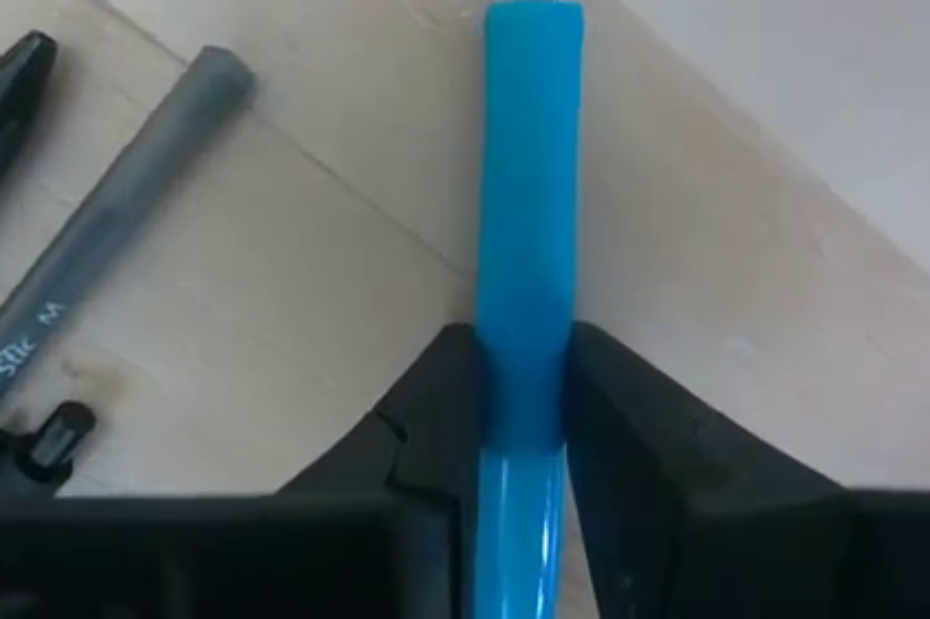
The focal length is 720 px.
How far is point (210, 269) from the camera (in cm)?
10.0
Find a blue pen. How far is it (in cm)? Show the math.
Position in the image: (534, 14)
Opposite edges: (478, 243), (573, 246)
Size in pixels = √((573 - 478)² + (246 - 243)²) = 95 px
Actual size ≈ 1.2 cm
Depth = focal length × actual size / size in pixels = 720 × 1.2 / 95 = 9.1 cm
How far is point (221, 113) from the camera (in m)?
0.096
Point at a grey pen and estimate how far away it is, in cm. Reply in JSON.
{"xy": [210, 91], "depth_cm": 9.4}
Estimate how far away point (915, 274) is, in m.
0.108
